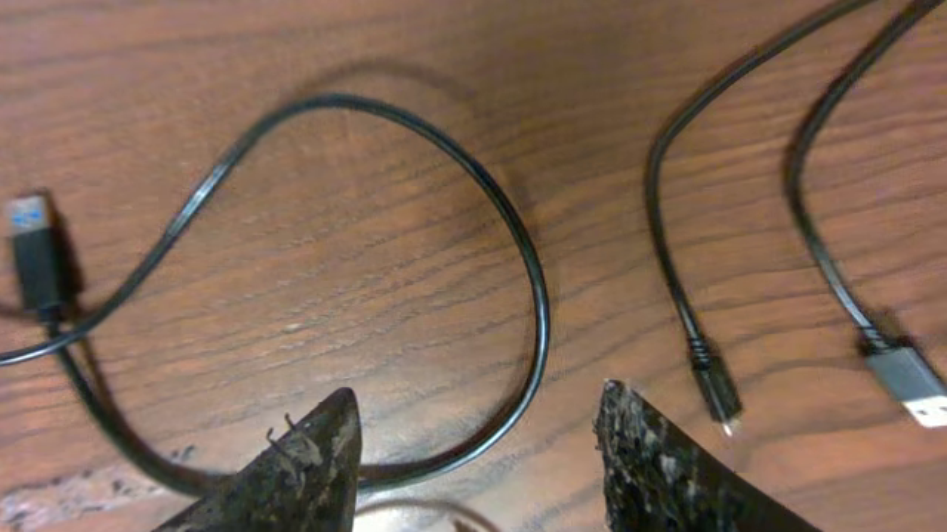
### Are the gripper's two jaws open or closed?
Open

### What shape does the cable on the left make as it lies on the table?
A rounded loop

### What advance is still needed to bring the fingertips level with the USB plug located at [37, 251]? Round it.
About 8cm

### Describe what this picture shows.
Black cables with plugs on their ends lie on a brown wood-grain surface, with two dark, worn gripper jaws at the bottom edge.

### Relative to the gripper, is the USB plug located at [37, 251] on the left?
Yes

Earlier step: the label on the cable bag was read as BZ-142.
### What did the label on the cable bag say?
BZ-142

